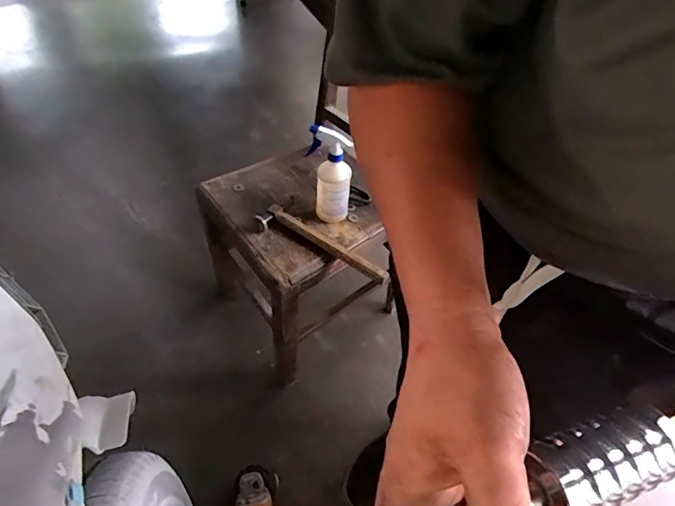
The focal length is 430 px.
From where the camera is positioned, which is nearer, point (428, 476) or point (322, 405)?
point (428, 476)

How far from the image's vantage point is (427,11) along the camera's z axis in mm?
240

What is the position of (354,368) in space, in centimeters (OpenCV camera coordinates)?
(4.4, 32.5, 122.2)

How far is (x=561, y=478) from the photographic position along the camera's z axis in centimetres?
25.5

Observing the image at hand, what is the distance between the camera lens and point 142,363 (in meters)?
1.218

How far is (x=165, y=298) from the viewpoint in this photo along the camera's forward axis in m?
1.376

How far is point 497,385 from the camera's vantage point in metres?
0.215

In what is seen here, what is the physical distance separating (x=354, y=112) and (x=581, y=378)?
387mm

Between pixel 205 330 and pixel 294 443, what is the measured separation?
457 millimetres

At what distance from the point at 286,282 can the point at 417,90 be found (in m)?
0.605

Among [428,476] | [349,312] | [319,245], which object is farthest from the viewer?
[349,312]

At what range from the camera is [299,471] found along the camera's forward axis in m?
1.027

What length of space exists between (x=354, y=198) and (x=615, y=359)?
0.631m

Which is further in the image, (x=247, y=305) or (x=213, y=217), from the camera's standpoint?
(x=247, y=305)

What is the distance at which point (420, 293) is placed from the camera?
0.251m

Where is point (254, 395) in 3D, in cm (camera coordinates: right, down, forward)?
(-23.2, 39.5, 118.8)

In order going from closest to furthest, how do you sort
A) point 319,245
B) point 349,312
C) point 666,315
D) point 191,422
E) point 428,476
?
point 428,476 → point 666,315 → point 319,245 → point 191,422 → point 349,312

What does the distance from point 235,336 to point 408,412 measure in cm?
115.4

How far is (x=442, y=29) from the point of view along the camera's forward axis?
246mm

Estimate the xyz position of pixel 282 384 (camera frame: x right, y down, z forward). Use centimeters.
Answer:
(-15.7, 37.0, 121.4)

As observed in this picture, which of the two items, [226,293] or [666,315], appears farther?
[226,293]

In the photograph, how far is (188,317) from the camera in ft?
4.371

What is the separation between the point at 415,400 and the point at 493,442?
4.2 centimetres
